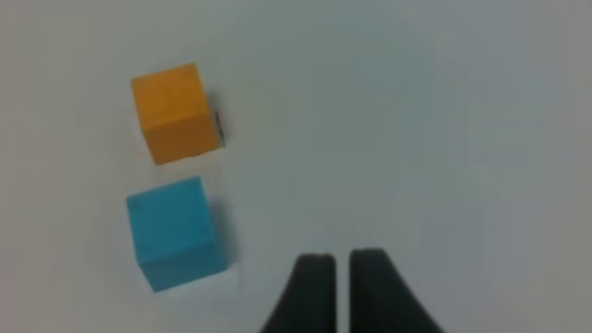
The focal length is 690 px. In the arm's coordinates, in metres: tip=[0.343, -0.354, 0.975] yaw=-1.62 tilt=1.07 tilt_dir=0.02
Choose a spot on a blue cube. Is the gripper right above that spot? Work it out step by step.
Blue cube: at (174, 230)
Where the gripper would land: below the picture
Error right in the picture ≈ -0.096 m
Error up in the picture ≈ 0.124 m
Picture right, in the arm's axes = (cos(yaw), sin(yaw)) = (cos(-1.62), sin(-1.62)) = (-0.049, -0.999)
Picture up, in the arm's axes = (-sin(yaw), cos(yaw)) = (0.999, -0.049)
Move = error right * picture right + error up * picture up = -0.096 * (-0.049, -0.999) + 0.124 * (0.999, -0.049) = (0.129, 0.090) m
Goal = tip + move = (0.343, -0.354) + (0.129, 0.090) = (0.472, -0.264) m
Distance to move = sqrt(0.129^2 + 0.090^2) = 0.157 m
Lined up (within 0.02 m)? 0.157 >= 0.02, so no
